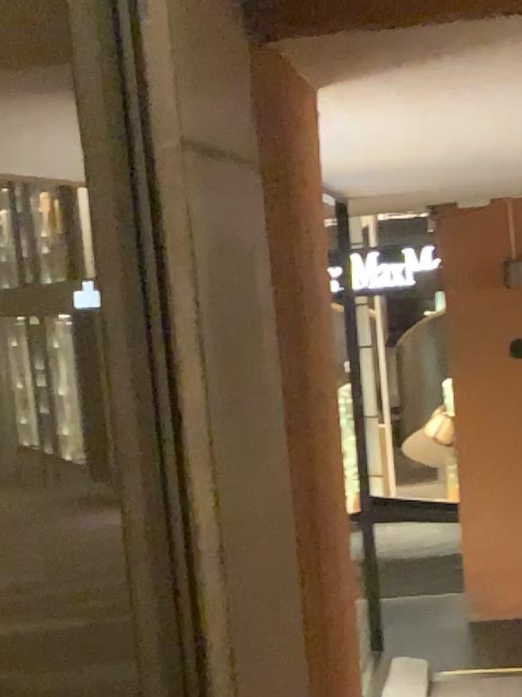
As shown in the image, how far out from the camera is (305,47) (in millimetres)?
2270

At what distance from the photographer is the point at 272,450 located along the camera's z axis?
2093 mm

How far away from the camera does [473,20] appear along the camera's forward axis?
7.30 feet

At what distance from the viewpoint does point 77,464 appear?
1763 mm

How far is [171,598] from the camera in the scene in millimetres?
1755

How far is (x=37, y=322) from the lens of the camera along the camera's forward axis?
69.3 inches

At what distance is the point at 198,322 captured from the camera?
5.88 ft

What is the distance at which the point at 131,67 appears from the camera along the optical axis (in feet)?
5.57
